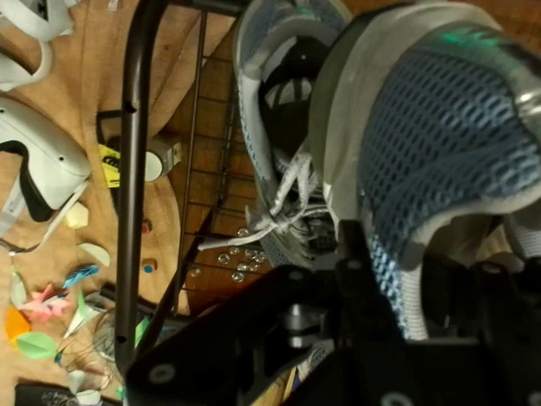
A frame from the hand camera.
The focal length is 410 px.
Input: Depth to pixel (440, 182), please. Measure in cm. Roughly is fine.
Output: around 12 centimeters
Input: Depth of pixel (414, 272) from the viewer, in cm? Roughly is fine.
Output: around 12 centimeters
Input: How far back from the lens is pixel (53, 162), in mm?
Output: around 601 millimeters
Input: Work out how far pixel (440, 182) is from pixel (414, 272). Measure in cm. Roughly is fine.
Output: around 3 centimeters
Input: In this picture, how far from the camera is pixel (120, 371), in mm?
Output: around 319 millimeters
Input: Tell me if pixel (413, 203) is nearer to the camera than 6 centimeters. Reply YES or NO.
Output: NO
